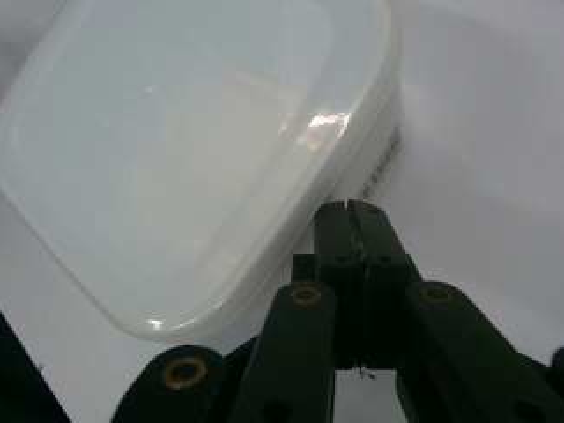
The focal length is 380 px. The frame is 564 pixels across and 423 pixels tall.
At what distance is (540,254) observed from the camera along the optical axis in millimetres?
119

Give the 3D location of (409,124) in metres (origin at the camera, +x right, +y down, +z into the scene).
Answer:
(0.051, -0.035, 0.148)

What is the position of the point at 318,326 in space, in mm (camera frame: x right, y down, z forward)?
(6, 18, 60)

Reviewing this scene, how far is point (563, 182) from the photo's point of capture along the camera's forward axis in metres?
0.121

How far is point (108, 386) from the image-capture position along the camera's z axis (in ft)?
0.585

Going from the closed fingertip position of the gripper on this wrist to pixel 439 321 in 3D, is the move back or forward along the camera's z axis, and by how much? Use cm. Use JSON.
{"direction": "back", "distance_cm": 5.2}

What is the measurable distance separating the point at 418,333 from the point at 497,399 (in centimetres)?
1.8

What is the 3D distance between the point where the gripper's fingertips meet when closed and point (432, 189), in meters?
0.049

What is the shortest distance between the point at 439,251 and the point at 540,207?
3.6 cm

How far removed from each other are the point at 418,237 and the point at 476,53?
7.6cm

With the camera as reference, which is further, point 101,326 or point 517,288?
point 101,326

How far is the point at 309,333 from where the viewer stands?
0.194 ft

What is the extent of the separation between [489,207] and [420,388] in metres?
0.088

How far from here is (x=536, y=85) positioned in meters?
0.131

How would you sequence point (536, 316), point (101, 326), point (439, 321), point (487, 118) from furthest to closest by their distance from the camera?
point (101, 326), point (487, 118), point (536, 316), point (439, 321)

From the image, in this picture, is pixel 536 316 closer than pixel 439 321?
No

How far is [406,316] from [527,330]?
0.076 meters

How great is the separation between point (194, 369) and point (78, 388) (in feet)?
0.537

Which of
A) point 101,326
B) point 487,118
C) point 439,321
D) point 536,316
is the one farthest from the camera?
point 101,326

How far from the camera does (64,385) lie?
0.619 ft

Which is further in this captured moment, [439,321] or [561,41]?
[561,41]

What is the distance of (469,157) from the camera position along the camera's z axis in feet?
0.445

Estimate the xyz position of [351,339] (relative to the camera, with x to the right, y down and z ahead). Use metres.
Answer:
(0.014, 0.026, 0.077)

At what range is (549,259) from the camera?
0.385 feet

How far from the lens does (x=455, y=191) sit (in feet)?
0.444

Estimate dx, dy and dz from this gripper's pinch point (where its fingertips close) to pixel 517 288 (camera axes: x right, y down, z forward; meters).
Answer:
(0.059, 0.019, 0.008)

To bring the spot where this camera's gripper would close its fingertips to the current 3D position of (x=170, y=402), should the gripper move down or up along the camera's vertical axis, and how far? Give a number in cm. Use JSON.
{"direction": "down", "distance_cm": 1.8}
